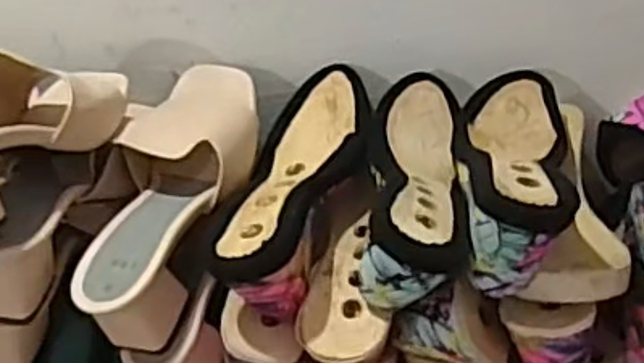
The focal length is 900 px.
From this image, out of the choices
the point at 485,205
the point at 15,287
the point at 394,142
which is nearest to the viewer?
the point at 485,205

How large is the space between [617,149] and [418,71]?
177 mm

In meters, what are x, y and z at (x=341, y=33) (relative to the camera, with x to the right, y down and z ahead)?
(0.016, -0.119, 0.712)

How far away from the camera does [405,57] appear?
0.72 m

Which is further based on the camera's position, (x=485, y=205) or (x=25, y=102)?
(x=25, y=102)

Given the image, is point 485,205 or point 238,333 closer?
point 485,205

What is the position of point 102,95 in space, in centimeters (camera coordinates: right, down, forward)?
(-15.4, -6.1, 64.3)

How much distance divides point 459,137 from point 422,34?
10.7 centimetres

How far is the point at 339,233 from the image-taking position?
67.0 centimetres

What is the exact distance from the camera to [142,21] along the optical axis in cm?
71.5

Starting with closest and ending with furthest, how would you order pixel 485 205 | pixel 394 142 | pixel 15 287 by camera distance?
pixel 485 205 < pixel 15 287 < pixel 394 142

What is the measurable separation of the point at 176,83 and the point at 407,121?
0.20 m

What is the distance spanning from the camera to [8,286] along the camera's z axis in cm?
59.4

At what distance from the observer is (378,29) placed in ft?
2.33

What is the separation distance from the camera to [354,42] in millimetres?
716

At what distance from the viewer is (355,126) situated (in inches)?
27.39

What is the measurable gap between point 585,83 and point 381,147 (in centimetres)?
17.8

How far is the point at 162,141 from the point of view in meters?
0.64

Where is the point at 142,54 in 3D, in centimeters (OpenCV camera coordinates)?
(-14.5, -10.4, 73.7)

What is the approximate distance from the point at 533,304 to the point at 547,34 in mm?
231

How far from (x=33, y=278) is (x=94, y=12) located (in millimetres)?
227

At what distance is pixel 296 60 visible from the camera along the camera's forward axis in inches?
28.69
